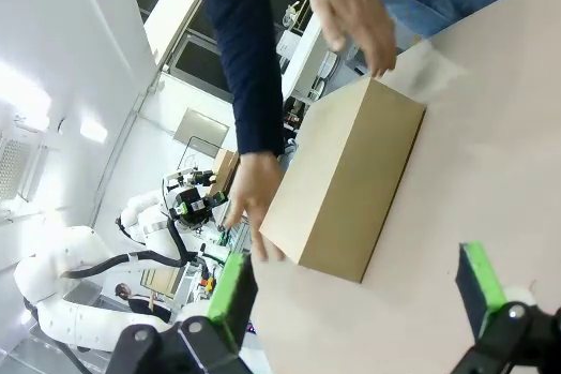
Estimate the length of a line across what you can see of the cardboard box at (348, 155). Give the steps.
Actual size ≈ 23.7 cm
Endpoints: (306, 266), (377, 83)
Apparent size = √((377 - 306)² + (266 - 83)²) = 196 px
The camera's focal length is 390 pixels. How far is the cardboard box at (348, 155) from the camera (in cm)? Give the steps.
Distance from the camera = focal length · actual size / apparent size = 390 · 23.7 / 196 = 47.2 cm
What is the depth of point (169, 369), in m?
0.088
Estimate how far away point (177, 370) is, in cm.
8.9
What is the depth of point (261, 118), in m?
0.675
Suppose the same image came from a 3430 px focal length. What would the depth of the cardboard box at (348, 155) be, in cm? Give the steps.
Distance from the camera = focal length · actual size / apparent size = 3430 · 23.7 / 196 = 414.8 cm
